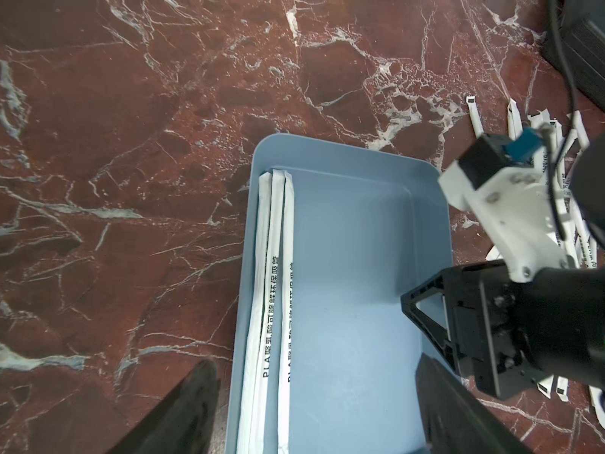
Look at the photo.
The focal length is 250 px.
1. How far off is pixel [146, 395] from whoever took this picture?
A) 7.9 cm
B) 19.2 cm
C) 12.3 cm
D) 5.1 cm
B)
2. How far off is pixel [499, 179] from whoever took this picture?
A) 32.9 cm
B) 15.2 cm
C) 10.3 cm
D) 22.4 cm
B)
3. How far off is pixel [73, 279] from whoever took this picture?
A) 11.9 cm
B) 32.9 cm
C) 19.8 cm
C)
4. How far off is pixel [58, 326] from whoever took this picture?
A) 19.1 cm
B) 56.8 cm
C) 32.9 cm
A)
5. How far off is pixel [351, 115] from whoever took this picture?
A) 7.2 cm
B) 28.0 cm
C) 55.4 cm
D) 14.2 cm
B)
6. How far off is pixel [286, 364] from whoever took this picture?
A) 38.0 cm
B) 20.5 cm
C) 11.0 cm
B)
